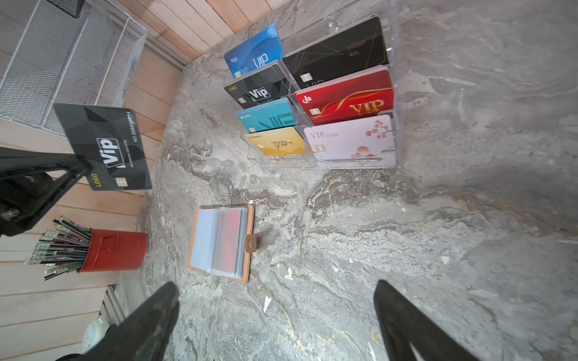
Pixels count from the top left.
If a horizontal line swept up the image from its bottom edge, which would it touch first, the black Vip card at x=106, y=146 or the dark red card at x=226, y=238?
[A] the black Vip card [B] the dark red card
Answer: [B] the dark red card
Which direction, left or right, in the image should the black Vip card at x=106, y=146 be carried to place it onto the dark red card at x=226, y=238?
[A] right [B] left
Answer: [A] right
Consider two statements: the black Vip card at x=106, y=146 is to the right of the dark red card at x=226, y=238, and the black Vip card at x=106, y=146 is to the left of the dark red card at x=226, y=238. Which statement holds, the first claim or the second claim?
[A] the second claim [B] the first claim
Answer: [A] the second claim
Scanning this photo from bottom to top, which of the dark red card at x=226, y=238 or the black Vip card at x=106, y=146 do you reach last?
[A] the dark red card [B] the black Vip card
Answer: [B] the black Vip card
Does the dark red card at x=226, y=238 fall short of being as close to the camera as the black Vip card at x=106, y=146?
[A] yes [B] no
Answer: [A] yes
